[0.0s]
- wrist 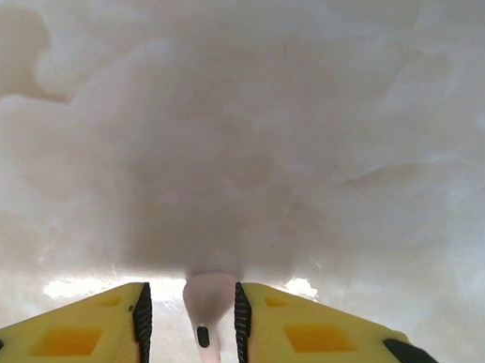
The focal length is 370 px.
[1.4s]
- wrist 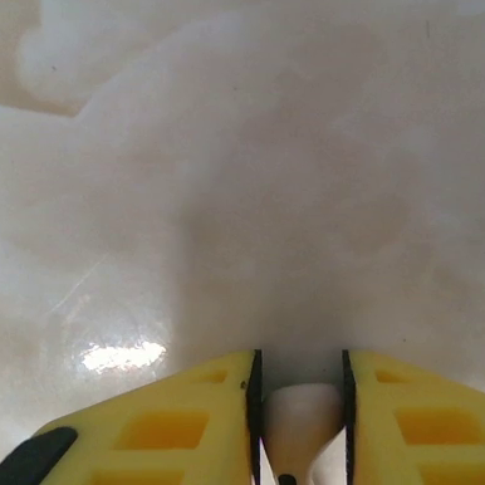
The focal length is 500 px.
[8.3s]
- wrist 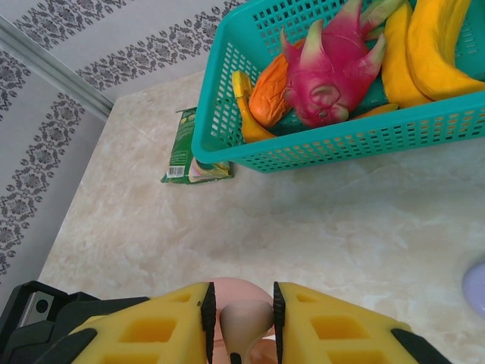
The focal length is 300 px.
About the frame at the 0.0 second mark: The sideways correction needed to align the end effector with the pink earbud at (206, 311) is 0.4 centimetres right.
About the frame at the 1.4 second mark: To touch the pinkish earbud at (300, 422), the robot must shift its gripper 0.1 centimetres left, 0.3 centimetres down and 0.8 centimetres back.
